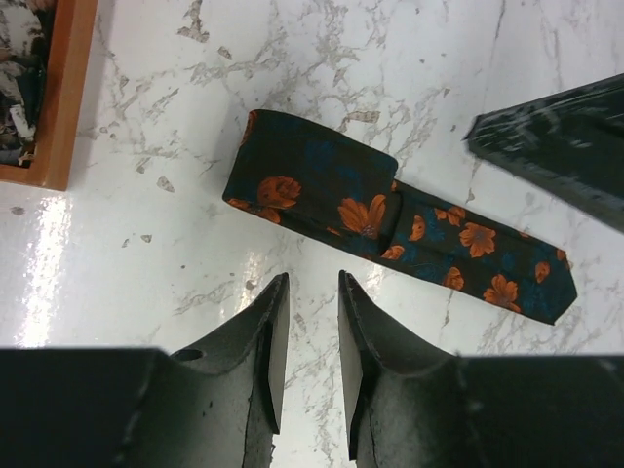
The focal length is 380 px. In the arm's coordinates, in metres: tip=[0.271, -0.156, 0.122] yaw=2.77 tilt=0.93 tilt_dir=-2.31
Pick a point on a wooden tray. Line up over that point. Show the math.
Wooden tray: pixel (74, 17)
Going straight down, the gripper lands at: (241, 259)
Error right in the image ≈ -0.085 m
Error up in the image ≈ 0.114 m
Image right, in the arm's axes = (cos(yaw), sin(yaw)) = (cos(2.77), sin(2.77)) = (-0.932, 0.363)
Image up, in the arm's axes = (-sin(yaw), cos(yaw)) = (-0.363, -0.932)
Move = error right × image right + error up × image up = -0.085 × (-0.932, 0.363) + 0.114 × (-0.363, -0.932) = (0.038, -0.137) m
New position = tip + move = (0.271, -0.156) + (0.038, -0.137) = (0.309, -0.293) m
Length of the move = √(0.038² + (-0.137)²) = 0.142 m
Lined up before the move (within 0.02 m)? 0.142 ≥ 0.02, so no
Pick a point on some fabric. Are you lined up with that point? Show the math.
Fabric: pixel (302, 175)
Going straight down, the gripper lands at: (241, 259)
Error right in the image ≈ 0.018 m
Error up in the image ≈ 0.048 m
Image right, in the arm's axes = (cos(yaw), sin(yaw)) = (cos(2.77), sin(2.77)) = (-0.932, 0.363)
Image up, in the arm's axes = (-sin(yaw), cos(yaw)) = (-0.363, -0.932)
Move = error right × image right + error up × image up = 0.018 × (-0.932, 0.363) + 0.048 × (-0.363, -0.932) = (-0.034, -0.038) m
New position = tip + move = (0.271, -0.156) + (-0.034, -0.038) = (0.237, -0.194) m
Length of the move = √((-0.034)² + (-0.038)²) = 0.051 m
Lined up (within 0.02 m)? 0.051 ≥ 0.02, so no
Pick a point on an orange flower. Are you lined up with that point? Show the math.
Orange flower: pixel (478, 238)
Going straight down, the gripper lands at: (241, 259)
Error right in the image ≈ 0.199 m
Error up in the image ≈ 0.011 m
Image right, in the arm's axes = (cos(yaw), sin(yaw)) = (cos(2.77), sin(2.77)) = (-0.932, 0.363)
Image up, in the arm's axes = (-sin(yaw), cos(yaw)) = (-0.363, -0.932)
Move = error right × image right + error up × image up = 0.199 × (-0.932, 0.363) + 0.011 × (-0.363, -0.932) = (-0.189, 0.062) m
New position = tip + move = (0.271, -0.156) + (-0.189, 0.062) = (0.082, -0.094) m
Length of the move = √((-0.189)² + 0.062²) = 0.199 m
Lined up (within 0.02 m)? 0.199 ≥ 0.02, so no
